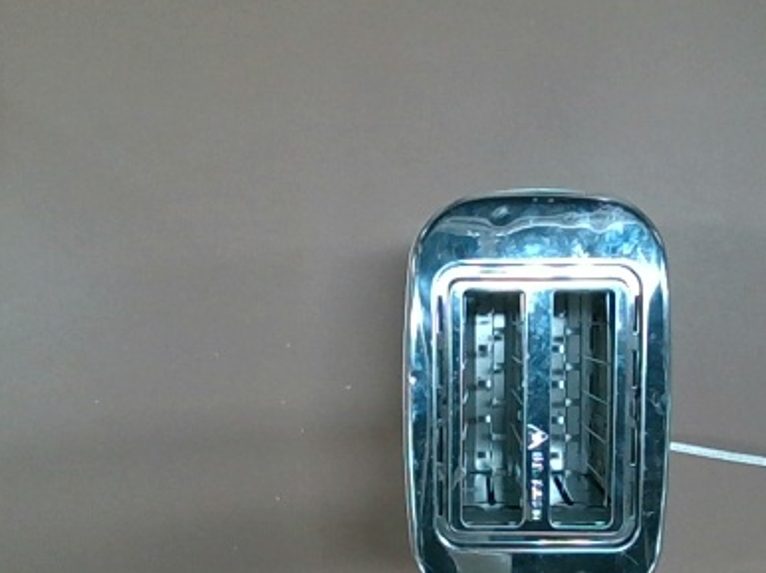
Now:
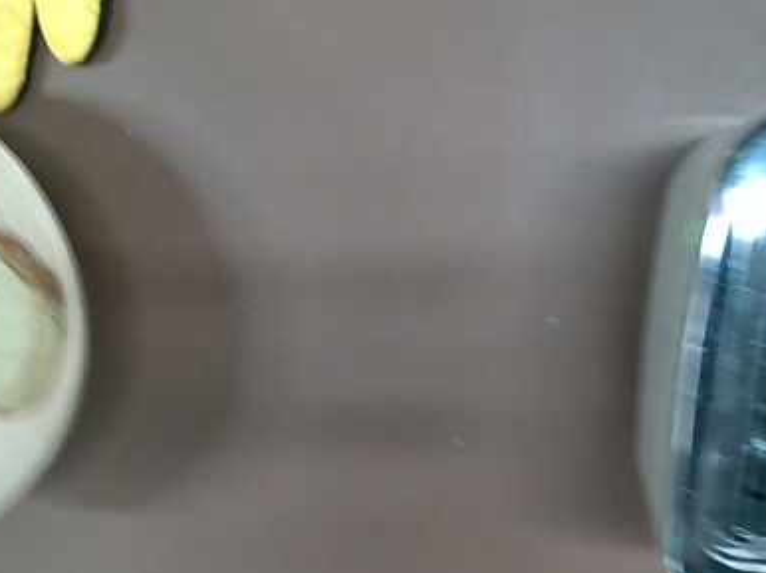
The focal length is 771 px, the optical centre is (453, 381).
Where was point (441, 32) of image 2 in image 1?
[240, 164]
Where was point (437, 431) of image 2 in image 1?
[258, 489]
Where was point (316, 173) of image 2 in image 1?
[143, 278]
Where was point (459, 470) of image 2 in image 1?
[280, 523]
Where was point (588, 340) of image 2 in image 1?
[378, 401]
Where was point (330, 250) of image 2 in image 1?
[158, 341]
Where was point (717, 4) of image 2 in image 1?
[450, 136]
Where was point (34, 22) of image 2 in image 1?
out of view
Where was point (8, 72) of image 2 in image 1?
out of view
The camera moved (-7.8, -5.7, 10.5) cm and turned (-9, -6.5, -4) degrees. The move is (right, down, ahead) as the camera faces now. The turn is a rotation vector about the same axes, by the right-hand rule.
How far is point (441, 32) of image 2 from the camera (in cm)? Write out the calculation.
Match in image 1: (240, 164)
Lens distortion: small
Without the rotation = (240, 164) rotated by (9, 6.5, 4) degrees = (342, 21)
Parallax in x = 342 − 441 = -99 px
Pixels from centre = 342 − 453 = -111 px
Depth = (focal length × move right − pixels from centre × move ahead) ÷ parallax = (771 × (-7.8) − (-111) × 10.5) ÷ (-99) = (-6013.8 − (-1165.5)) ÷ (-99) = -4848.3 ÷ (-99) = 49.0 cm
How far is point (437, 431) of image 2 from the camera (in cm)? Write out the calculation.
Match in image 1: (258, 489)
Lens distortion: small
Without the rotation = (258, 489) rotated by (9, 6.5, 4) degrees = (348, 356)
Parallax in x = 348 − 437 = -89 px
Pixels from centre = 348 − 453 = -105 px
Depth = (focal length × move right − pixels from centre × move ahead) ÷ parallax = (771 × (-7.8) − (-105) × 10.5) ÷ (-89) = (-6013.8 − (-1102.5)) ÷ (-89) = -4911.3 ÷ (-89) = 55.2 cm
